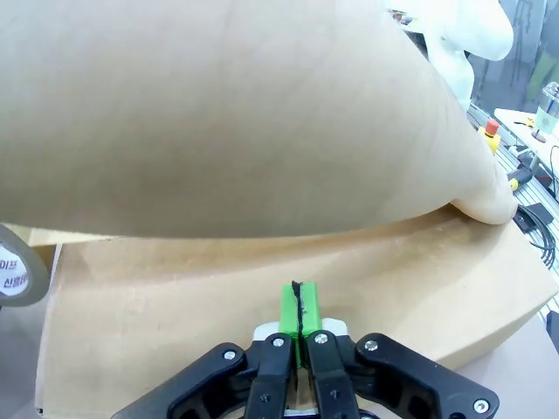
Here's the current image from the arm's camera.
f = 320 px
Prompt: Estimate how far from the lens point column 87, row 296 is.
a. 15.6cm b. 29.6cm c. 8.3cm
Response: a.

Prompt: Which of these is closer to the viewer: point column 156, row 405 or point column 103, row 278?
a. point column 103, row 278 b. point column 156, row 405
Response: b.

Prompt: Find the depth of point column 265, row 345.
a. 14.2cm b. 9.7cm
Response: b.

